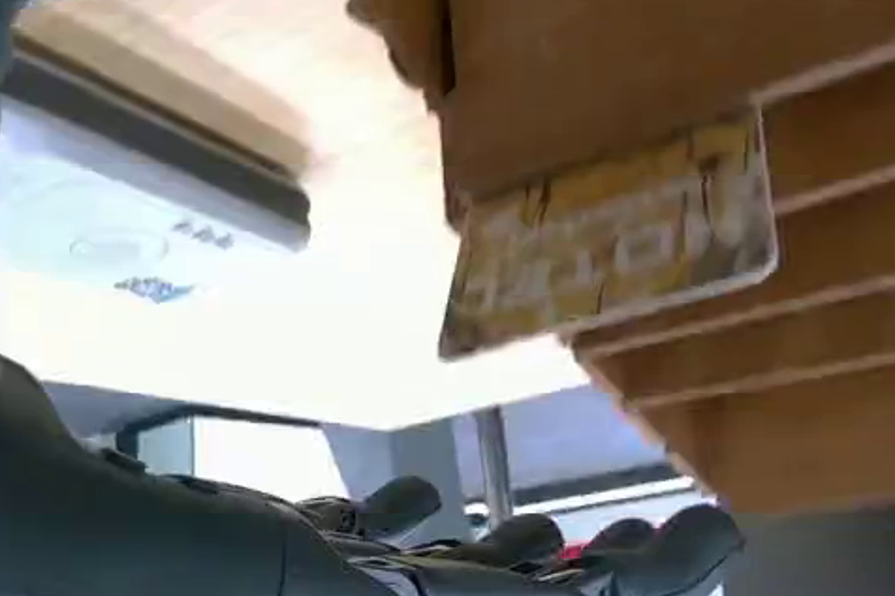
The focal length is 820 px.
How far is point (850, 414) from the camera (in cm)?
23.5
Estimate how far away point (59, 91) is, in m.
0.216
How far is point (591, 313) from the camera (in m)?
0.119
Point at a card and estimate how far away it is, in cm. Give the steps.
Pixel: (608, 235)
Edge pixels: (452, 288), (769, 192)
Apparent size = √((769 − 452)² + (288 − 192)²) = 331 px
Actual size ≈ 5.4 cm
Distance from the camera = focal length × actual size / apparent size = 820 × 5.4 / 331 = 13.4 cm
